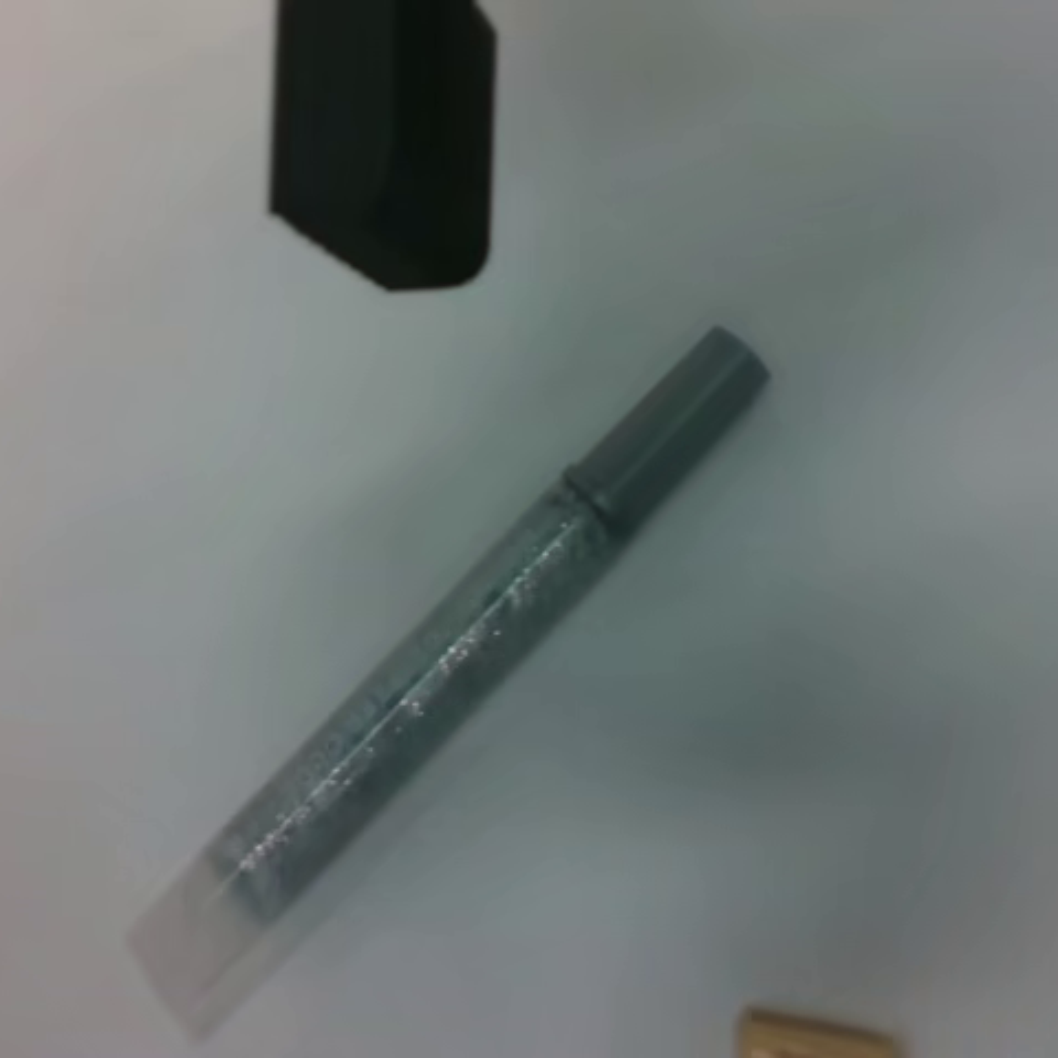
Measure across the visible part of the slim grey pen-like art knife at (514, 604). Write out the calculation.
Real size ≈ 13.3 cm
Endpoints: (160, 995), (748, 348)
Apparent size = sqrt((748 - 160)^2 + (995 - 348)^2) = 874 px
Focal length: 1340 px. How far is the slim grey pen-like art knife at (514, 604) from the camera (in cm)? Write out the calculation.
Distance = focal length * real size / apparent size = 1340 * 13.3 / 874 = 20.4 cm
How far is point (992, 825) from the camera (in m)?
0.188
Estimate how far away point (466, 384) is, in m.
0.212
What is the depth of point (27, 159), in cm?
23.5
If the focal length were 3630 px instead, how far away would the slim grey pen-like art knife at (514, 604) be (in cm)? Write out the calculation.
Distance = focal length * real size / apparent size = 3630 * 13.3 / 874 = 55.2 cm
